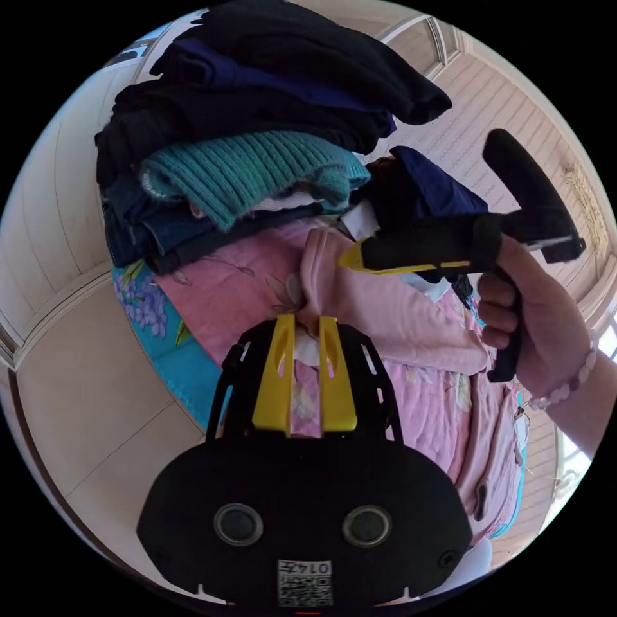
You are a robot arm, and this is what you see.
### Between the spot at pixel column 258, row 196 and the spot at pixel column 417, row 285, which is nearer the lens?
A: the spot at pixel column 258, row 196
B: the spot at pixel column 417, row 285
A

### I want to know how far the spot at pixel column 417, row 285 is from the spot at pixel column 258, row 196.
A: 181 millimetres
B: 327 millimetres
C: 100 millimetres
B

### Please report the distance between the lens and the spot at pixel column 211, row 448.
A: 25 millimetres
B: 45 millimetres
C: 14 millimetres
B

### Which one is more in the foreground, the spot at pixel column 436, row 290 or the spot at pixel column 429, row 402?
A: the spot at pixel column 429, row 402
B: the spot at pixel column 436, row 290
A

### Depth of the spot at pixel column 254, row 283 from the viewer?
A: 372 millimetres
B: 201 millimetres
B

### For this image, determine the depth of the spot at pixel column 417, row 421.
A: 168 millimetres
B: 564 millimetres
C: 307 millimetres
A

